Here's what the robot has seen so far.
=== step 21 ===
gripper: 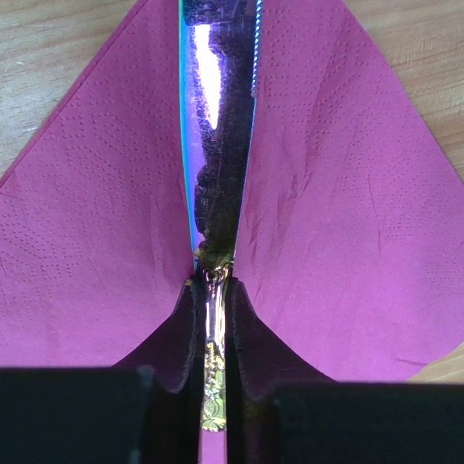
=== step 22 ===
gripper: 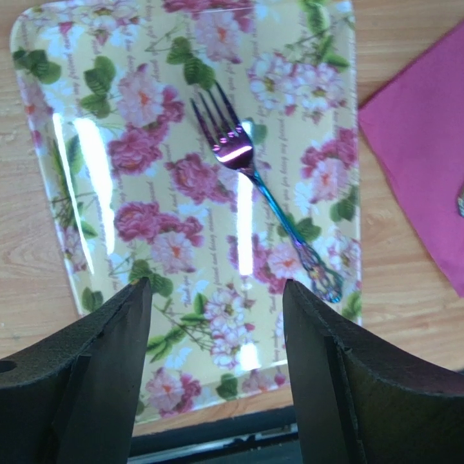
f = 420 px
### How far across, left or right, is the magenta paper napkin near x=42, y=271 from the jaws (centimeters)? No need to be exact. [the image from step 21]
6 left

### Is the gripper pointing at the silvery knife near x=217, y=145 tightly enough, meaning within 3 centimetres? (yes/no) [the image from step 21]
no

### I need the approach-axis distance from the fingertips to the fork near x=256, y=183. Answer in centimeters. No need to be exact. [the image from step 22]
14

